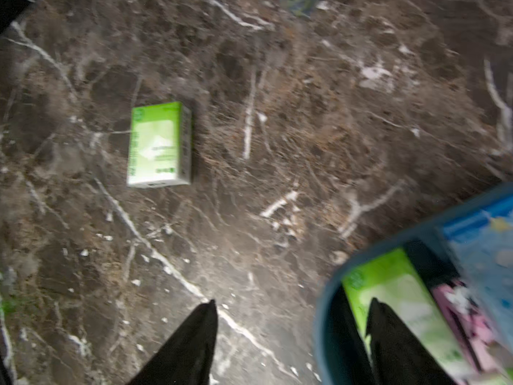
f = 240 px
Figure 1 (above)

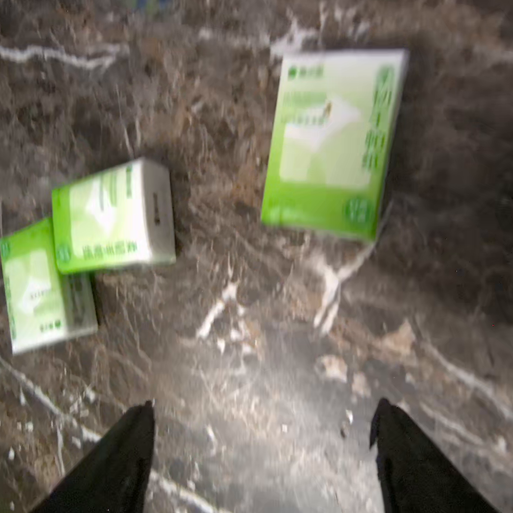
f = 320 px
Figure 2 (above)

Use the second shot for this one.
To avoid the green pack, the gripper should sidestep left.
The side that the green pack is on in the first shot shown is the left.
